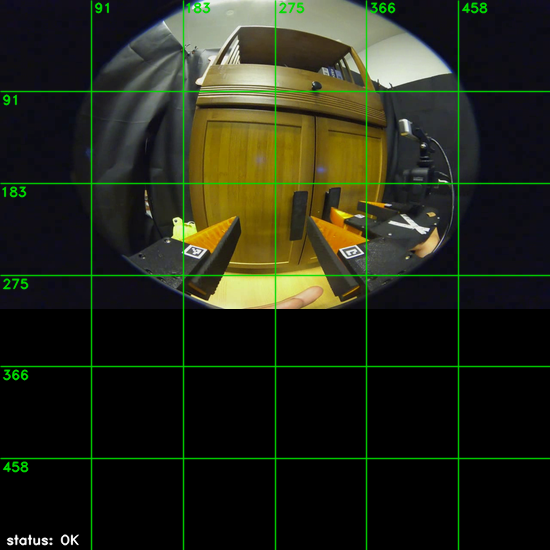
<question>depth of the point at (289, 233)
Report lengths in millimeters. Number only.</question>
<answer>285</answer>
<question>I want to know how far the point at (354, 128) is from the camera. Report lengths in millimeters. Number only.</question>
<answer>320</answer>
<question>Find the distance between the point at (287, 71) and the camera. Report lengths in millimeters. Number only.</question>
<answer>293</answer>
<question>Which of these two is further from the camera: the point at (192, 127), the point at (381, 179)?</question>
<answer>point at (381, 179)</answer>
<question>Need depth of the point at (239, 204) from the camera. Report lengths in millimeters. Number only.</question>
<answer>267</answer>
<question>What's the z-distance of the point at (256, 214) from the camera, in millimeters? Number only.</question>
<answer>273</answer>
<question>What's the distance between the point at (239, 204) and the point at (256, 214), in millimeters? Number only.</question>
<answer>45</answer>
